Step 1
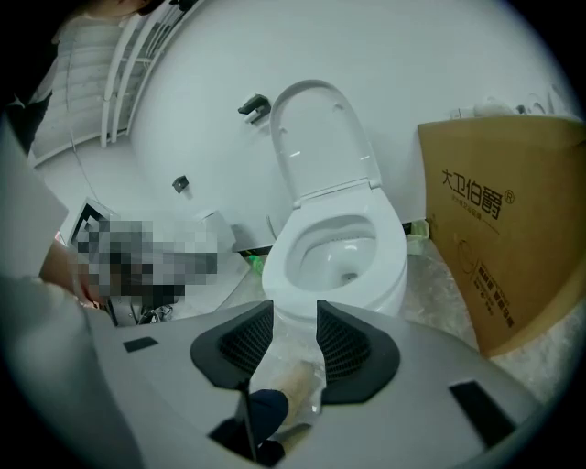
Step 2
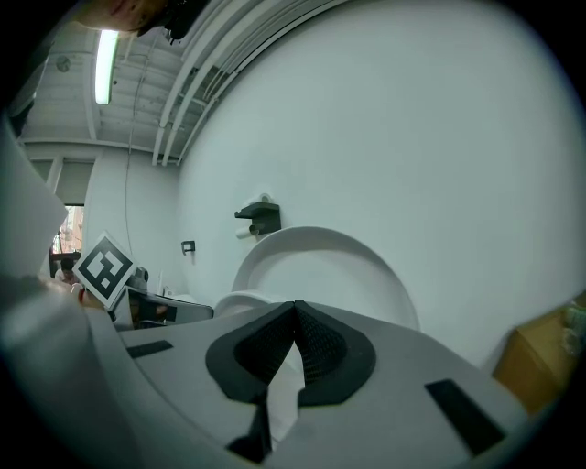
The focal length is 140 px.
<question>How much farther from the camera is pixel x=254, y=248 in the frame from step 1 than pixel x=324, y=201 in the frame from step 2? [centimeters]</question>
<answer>97.2 cm</answer>
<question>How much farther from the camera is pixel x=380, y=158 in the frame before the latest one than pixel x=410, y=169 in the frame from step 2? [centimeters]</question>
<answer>37.1 cm</answer>
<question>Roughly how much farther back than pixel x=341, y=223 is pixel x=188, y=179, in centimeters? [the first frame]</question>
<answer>Approximately 68.8 cm</answer>
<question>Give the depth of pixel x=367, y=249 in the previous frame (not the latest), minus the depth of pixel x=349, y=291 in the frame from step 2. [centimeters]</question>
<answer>30.0 cm</answer>
